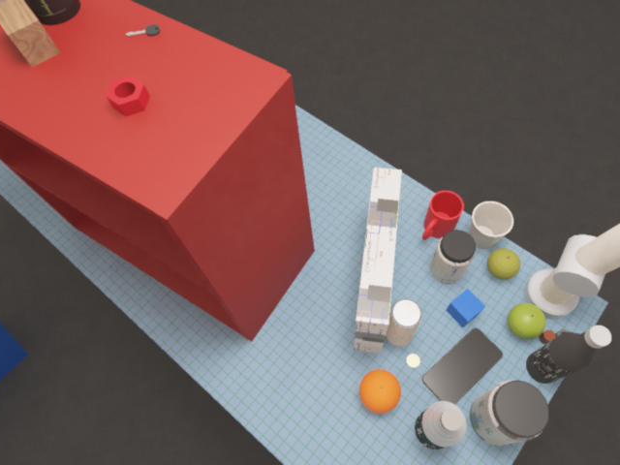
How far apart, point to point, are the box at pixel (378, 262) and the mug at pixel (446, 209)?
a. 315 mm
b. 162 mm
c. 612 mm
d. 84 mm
a
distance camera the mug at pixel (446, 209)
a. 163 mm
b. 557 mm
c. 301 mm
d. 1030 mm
d
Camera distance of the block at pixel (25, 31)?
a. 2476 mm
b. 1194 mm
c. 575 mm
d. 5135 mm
c
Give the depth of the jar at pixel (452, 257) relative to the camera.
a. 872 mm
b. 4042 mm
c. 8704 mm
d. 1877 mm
a
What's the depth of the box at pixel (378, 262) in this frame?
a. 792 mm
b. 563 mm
a
